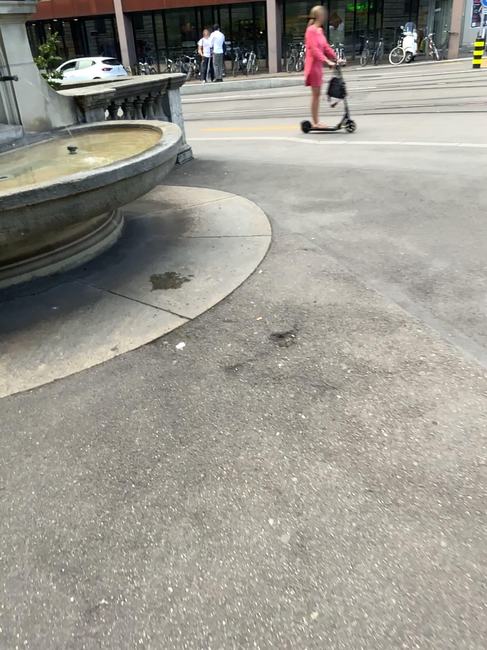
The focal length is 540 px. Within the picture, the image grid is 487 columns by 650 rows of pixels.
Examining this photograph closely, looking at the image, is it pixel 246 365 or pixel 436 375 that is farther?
pixel 246 365

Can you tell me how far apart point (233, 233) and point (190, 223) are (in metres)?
0.48

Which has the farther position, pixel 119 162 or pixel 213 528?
pixel 119 162

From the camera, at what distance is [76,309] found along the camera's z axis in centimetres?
344

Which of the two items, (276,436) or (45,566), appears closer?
(45,566)

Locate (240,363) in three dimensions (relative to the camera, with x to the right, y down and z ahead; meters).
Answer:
(-0.01, 0.23, 2.80)

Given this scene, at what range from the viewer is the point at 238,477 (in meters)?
2.08

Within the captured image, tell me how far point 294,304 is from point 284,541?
69.5 inches

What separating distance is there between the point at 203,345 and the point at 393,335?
3.40ft

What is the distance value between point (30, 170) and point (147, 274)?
4.09 ft

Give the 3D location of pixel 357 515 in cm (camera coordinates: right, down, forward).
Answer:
(40, 68, 188)

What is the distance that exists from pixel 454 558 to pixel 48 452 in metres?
1.58

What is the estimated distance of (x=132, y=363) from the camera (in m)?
2.85

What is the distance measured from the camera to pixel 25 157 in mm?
4543

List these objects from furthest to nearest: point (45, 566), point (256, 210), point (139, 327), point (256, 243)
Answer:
point (256, 210) → point (256, 243) → point (139, 327) → point (45, 566)

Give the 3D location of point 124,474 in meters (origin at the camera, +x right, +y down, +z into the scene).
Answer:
(-0.46, 0.61, 2.12)

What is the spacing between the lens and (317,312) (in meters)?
3.25

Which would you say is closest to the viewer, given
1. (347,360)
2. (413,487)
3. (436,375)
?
(413,487)

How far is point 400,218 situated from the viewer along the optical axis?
4.58m

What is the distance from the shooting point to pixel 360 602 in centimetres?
160

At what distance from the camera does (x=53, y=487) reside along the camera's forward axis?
6.82 ft

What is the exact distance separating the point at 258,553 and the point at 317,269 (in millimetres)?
2378

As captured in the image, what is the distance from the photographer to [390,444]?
218 centimetres
